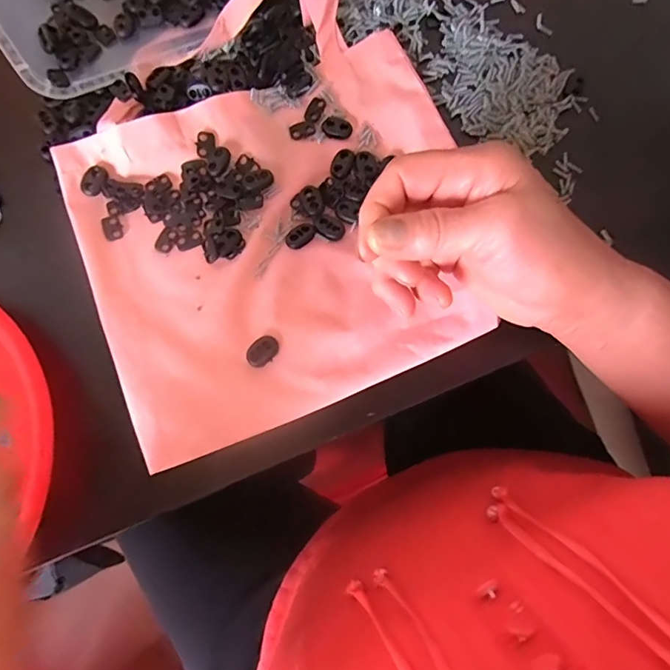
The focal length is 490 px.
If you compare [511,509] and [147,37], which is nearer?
[511,509]

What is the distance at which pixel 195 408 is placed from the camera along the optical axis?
1.002 ft

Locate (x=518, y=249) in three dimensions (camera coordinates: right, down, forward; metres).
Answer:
(0.083, -0.039, 0.223)

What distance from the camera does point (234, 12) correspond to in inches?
14.26

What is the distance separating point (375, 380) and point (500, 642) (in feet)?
0.48

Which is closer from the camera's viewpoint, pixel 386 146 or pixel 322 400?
pixel 322 400

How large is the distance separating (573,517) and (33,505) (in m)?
0.29

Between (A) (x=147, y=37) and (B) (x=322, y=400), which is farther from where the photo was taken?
(A) (x=147, y=37)

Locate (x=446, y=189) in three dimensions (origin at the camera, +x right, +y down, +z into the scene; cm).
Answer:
(5.5, -7.2, 24.2)

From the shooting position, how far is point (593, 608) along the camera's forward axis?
21.3 centimetres

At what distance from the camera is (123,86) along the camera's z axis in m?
0.37

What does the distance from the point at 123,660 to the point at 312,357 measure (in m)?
1.17

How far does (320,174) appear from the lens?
0.35 m

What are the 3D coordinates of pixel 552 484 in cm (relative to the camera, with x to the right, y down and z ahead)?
(13.5, 9.3, 30.5)

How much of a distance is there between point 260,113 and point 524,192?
0.21m

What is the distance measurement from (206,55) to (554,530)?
0.40 metres

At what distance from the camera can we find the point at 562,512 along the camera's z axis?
0.27m

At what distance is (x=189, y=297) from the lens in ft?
1.08

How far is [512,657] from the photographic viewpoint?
8.21 inches

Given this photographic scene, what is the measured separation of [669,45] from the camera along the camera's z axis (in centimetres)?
44.1

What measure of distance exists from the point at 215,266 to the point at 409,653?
25.0cm
